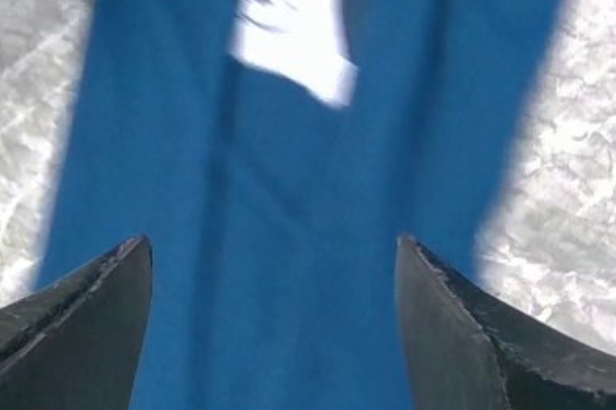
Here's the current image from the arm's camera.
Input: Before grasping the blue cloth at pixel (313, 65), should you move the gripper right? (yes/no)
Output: Yes
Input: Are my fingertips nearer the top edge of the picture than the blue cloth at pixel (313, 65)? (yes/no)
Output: No
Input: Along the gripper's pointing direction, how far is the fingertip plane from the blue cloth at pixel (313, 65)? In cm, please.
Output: 15.9
